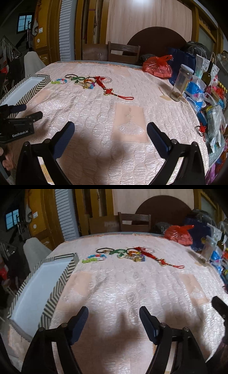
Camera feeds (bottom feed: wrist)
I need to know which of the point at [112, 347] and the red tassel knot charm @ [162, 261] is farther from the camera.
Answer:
The red tassel knot charm @ [162, 261] is further.
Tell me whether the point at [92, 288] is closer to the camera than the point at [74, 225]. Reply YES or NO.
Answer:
YES
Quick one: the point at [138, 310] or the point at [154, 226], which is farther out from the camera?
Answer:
The point at [154, 226] is more distant.
